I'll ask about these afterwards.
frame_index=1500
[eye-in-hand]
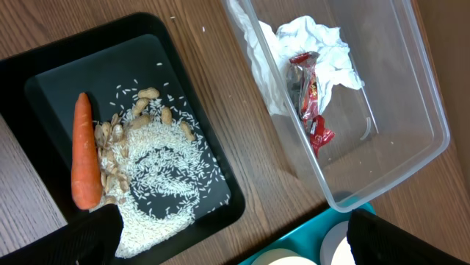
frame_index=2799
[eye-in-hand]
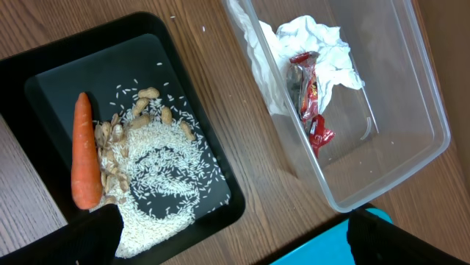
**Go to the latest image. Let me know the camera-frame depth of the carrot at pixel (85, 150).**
27.0 centimetres

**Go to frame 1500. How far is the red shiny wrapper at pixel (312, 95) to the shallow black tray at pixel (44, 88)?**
32.6 centimetres

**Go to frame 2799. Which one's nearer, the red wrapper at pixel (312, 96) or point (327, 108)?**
The red wrapper at pixel (312, 96)

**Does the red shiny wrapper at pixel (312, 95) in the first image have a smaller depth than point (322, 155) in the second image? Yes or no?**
Yes

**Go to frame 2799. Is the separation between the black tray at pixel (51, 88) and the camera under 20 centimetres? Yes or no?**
No

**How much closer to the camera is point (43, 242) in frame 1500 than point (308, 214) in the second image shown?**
30.8 centimetres

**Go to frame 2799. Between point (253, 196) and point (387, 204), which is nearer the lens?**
Point (253, 196)

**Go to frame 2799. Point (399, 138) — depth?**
35.1 centimetres

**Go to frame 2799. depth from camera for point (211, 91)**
32.3 centimetres

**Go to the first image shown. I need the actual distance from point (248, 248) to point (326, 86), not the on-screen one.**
26.2 centimetres

